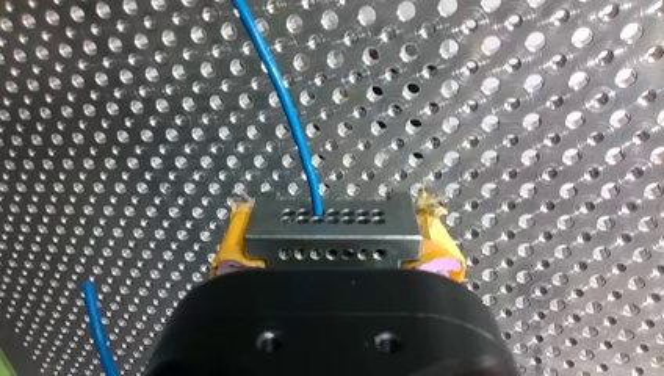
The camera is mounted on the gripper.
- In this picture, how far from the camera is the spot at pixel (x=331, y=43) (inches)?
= 9.9
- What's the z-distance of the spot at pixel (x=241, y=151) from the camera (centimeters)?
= 30.6
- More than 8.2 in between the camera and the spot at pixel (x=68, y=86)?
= yes
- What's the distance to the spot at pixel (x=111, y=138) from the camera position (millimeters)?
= 330
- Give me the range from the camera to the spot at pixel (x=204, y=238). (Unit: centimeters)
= 35.6
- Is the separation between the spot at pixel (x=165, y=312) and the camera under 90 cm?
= yes
